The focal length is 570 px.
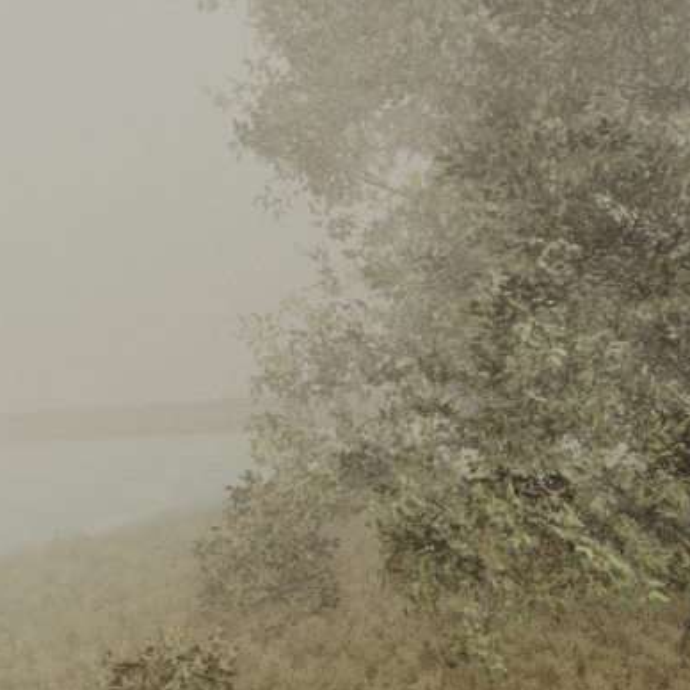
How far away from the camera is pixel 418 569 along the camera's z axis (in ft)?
28.5

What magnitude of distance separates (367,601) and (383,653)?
191 cm

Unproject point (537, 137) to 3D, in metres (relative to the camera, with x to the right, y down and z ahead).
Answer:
(2.18, -2.28, 6.84)

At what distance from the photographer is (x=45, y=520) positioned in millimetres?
20144

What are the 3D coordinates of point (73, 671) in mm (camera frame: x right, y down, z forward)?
(-5544, 6694, 10758)

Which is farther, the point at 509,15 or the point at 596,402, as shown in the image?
the point at 596,402

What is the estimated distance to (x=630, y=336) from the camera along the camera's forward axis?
7.95m

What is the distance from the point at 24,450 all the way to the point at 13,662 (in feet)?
76.5

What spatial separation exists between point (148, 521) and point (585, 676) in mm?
14576

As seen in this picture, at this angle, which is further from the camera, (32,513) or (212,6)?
(32,513)

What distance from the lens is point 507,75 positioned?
25.8 ft

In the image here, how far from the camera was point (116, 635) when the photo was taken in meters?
11.3

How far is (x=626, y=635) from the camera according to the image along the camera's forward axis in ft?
33.6

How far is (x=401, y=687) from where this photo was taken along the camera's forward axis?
935cm

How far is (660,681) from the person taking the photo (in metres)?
9.39

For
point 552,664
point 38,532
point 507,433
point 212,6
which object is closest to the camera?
point 507,433

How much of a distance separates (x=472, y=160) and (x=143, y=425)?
29133 mm

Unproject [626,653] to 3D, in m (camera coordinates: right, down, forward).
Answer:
(5.27, 5.83, 10.10)

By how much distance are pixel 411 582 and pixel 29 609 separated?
10.1 m

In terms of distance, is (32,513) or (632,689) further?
(32,513)

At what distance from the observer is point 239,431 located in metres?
30.9

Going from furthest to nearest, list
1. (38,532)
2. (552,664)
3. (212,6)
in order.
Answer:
(38,532)
(212,6)
(552,664)
